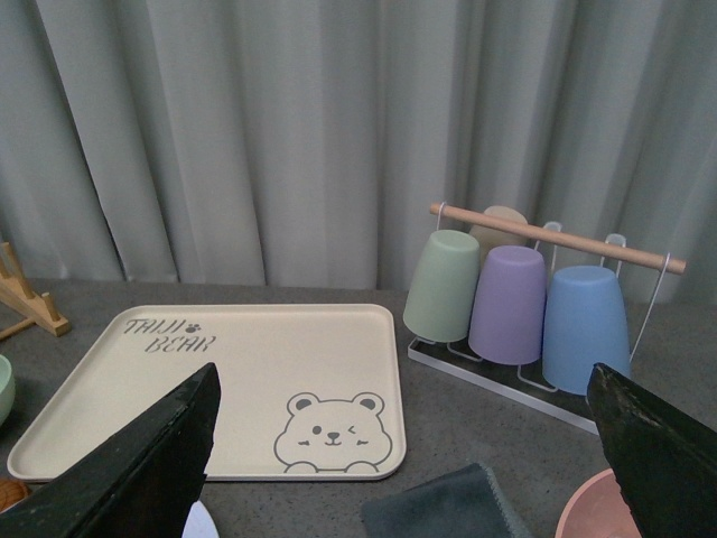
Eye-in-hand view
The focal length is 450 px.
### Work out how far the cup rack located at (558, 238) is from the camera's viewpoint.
~44 centimeters

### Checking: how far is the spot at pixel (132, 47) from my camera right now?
~55 centimeters

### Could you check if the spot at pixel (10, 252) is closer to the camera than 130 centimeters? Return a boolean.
true

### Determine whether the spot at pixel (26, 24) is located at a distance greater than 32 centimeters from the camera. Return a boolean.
true

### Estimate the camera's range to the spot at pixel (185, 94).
~54 centimeters

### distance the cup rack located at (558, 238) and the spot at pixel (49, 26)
~61 centimeters

